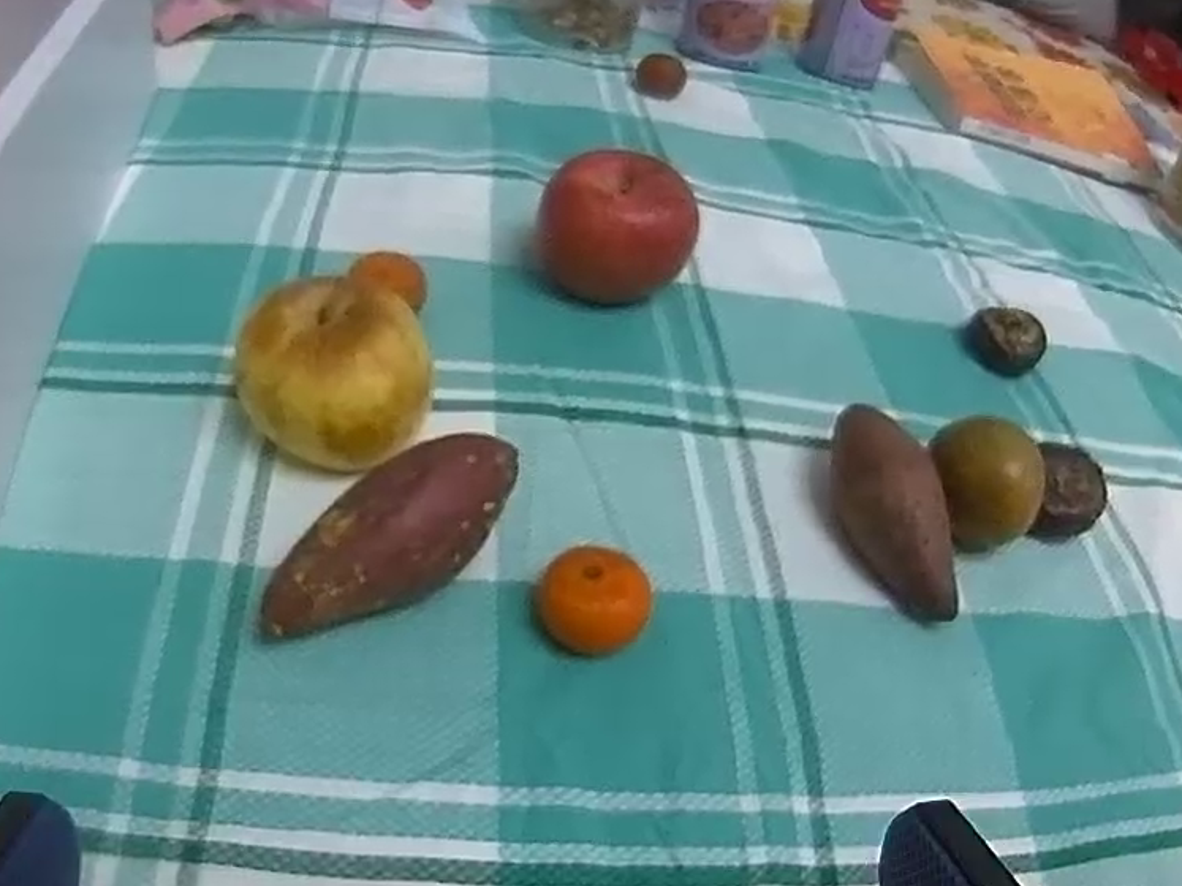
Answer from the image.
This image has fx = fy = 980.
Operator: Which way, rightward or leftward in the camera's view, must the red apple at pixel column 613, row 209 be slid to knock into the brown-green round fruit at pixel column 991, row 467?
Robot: rightward
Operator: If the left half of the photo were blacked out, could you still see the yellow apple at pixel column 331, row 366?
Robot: no
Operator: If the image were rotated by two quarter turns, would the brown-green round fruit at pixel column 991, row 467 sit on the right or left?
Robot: left
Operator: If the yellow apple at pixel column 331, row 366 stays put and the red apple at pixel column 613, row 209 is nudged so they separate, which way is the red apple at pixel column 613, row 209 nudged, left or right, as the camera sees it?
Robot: right
